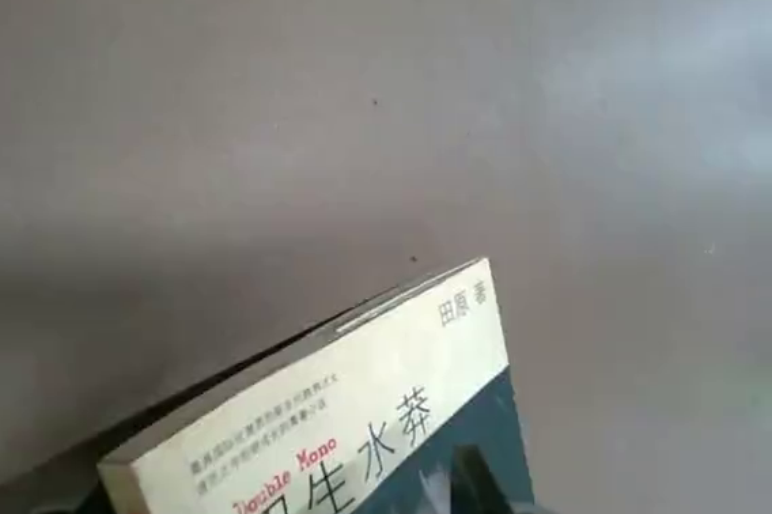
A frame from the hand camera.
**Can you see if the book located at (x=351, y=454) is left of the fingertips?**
no

